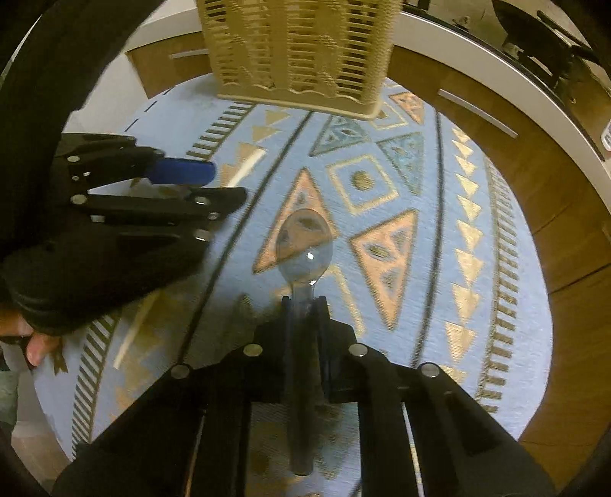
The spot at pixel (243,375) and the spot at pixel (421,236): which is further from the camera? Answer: spot at pixel (421,236)
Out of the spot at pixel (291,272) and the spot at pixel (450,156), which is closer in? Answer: spot at pixel (291,272)
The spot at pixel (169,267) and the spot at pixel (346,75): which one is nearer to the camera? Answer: spot at pixel (169,267)
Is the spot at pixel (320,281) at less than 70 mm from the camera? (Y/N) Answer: N
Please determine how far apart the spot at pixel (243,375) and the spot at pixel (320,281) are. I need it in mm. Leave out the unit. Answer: 81
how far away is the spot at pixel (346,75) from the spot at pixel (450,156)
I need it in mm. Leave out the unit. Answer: 124
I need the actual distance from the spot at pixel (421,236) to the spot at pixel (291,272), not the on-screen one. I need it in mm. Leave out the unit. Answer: 93
